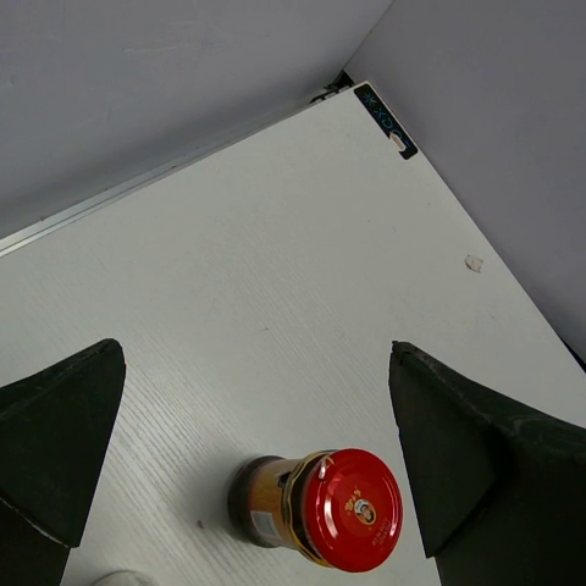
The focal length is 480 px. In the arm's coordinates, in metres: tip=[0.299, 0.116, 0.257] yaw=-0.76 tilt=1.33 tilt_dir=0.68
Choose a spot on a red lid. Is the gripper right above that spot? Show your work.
Red lid: at (352, 507)
Where the gripper would land: (107, 439)
Offset right in the picture ≈ 0.114 m
Offset up in the picture ≈ -0.045 m
Picture right, in the arm's axes = (cos(yaw), sin(yaw)) = (cos(-0.76), sin(-0.76)) = (0.725, -0.689)
Picture up, in the arm's axes = (-sin(yaw), cos(yaw)) = (0.689, 0.725)
Move = offset right * picture right + offset up * picture up = 0.114 * (0.725, -0.689) + (-0.045) * (0.689, 0.725) = (0.052, -0.111) m
New position = tip + move = (0.299, 0.116) + (0.052, -0.111) = (0.351, 0.005) m
Distance to move = sqrt(0.052^2 + (-0.111)^2) = 0.123 m
Lined up (within 0.02 m)? 0.123 >= 0.02, so no
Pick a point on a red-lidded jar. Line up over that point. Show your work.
Red-lidded jar: at (327, 506)
Where the gripper would land: (107, 439)
Offset right in the picture ≈ 0.097 m
Offset up in the picture ≈ -0.044 m
Picture right, in the arm's axes = (cos(yaw), sin(yaw)) = (cos(-0.76), sin(-0.76)) = (0.725, -0.689)
Picture up, in the arm's axes = (-sin(yaw), cos(yaw)) = (0.689, 0.725)
Move = offset right * picture right + offset up * picture up = 0.097 * (0.725, -0.689) + (-0.044) * (0.689, 0.725) = (0.040, -0.099) m
New position = tip + move = (0.299, 0.116) + (0.040, -0.099) = (0.339, 0.017) m
Distance to move = sqrt(0.040^2 + (-0.099)^2) = 0.107 m
Lined up before moving (within 0.02 m)? 0.107 >= 0.02, so no
